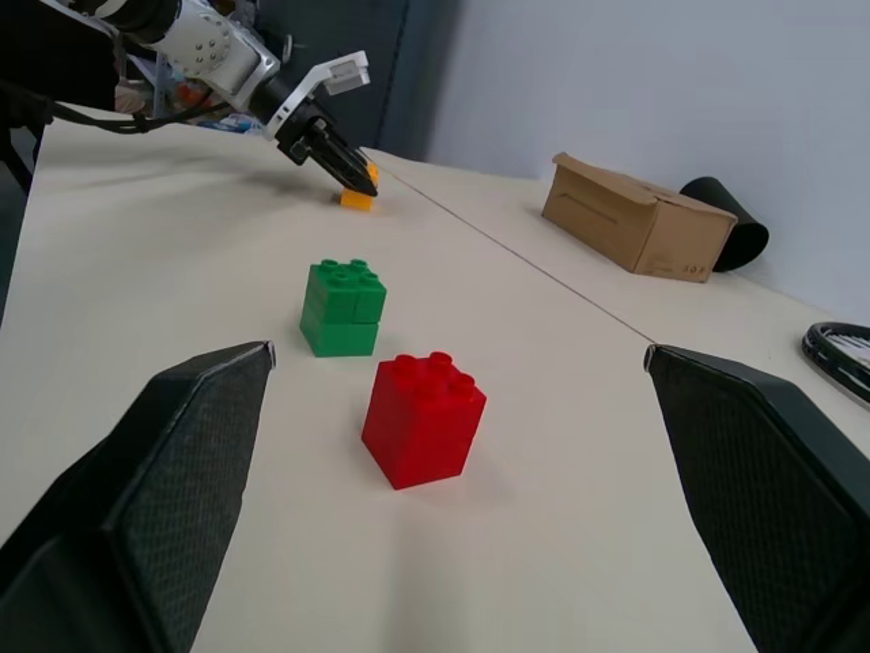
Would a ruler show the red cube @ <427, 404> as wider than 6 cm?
no
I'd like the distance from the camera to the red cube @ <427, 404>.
18.9 cm
